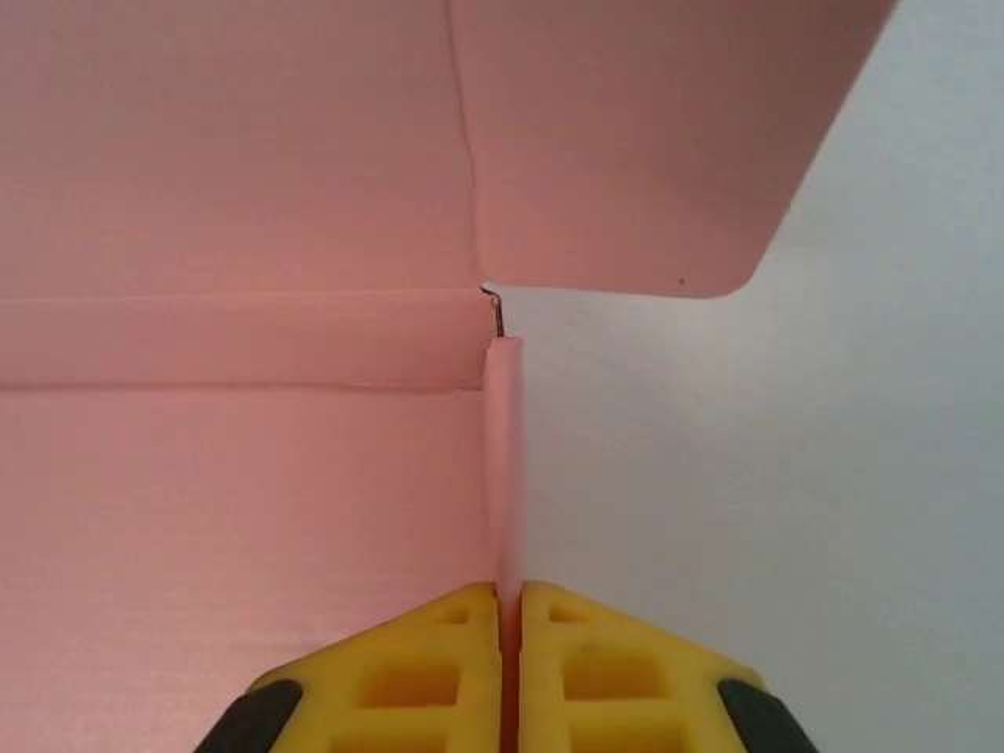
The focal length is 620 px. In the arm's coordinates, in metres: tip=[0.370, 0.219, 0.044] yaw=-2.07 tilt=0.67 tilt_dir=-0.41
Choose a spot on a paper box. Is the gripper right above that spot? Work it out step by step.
Paper box: at (237, 487)
Going straight down, the gripper lands at: (520, 586)
Error right in the picture ≈ -0.062 m
Error up in the picture ≈ 0.020 m
Picture right, in the arm's axes = (cos(yaw), sin(yaw)) = (cos(-2.07), sin(-2.07)) = (-0.479, -0.878)
Picture up, in the arm's axes = (-sin(yaw), cos(yaw)) = (0.878, -0.479)
Move = error right · picture right + error up · picture up = -0.062 · (-0.479, -0.878) + 0.020 · (0.878, -0.479) = (0.047, 0.045) m
Goal = tip + move = (0.370, 0.219) + (0.047, 0.045) = (0.417, 0.264) m
Distance to move = √(0.047² + 0.045²) = 0.065 m
Lined up (within 0.02 m)? 0.065 ≥ 0.02, so no
